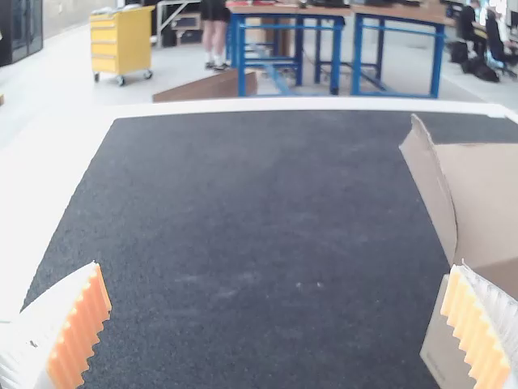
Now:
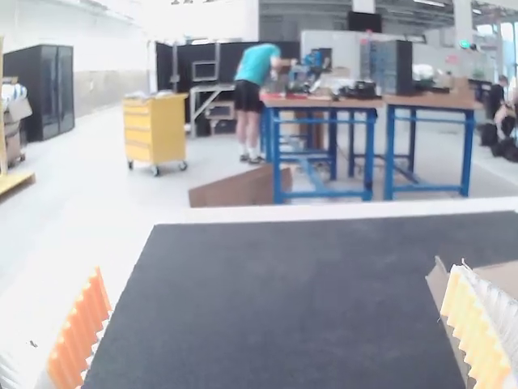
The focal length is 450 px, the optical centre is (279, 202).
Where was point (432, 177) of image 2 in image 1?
[400, 86]
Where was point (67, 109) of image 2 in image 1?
[36, 32]
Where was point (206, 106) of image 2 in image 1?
[173, 18]
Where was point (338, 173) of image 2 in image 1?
[304, 79]
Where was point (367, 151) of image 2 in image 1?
[333, 58]
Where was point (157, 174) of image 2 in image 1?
[122, 84]
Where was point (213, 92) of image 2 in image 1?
[180, 5]
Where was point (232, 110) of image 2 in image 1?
[199, 21]
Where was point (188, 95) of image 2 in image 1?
[155, 7]
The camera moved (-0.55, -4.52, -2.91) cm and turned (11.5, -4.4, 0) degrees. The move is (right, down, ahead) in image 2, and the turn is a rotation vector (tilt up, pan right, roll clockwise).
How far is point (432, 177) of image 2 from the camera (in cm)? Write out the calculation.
Match in image 1: (400, 86)
Lens distortion: too large to triangulate
Estimated depth ≈ 443.5 cm
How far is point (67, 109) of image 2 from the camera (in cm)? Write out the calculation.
Match in image 1: (36, 32)
Lens distortion: too large to triangulate
Estimated depth ≈ 750.2 cm
